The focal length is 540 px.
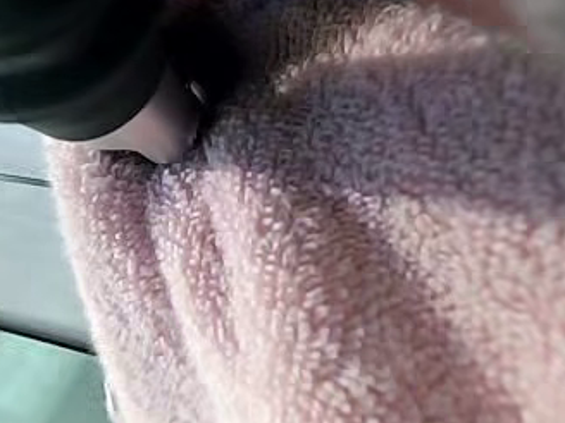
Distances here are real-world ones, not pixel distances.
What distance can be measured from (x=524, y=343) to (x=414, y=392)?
0.021 m

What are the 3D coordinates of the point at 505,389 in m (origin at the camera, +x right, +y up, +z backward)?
(0.039, -0.032, -0.107)

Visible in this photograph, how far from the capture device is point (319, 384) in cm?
10.6

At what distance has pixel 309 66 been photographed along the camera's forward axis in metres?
0.099

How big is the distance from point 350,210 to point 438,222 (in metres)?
0.016

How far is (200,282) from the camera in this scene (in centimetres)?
10.0

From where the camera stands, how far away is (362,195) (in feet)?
0.337

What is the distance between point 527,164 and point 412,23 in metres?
0.032

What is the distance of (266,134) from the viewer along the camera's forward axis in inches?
3.83

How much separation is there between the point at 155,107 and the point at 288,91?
24 millimetres

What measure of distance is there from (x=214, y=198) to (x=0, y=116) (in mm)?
39

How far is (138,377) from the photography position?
0.111 m

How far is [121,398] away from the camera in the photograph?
0.376 ft

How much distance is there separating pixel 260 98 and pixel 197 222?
2.6 cm

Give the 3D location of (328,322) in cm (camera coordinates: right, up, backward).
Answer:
(0.8, -2.0, -10.5)

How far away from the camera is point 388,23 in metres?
0.099

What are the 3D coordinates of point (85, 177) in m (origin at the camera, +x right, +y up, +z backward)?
(-0.037, 0.006, -0.099)

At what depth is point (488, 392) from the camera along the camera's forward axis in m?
0.108
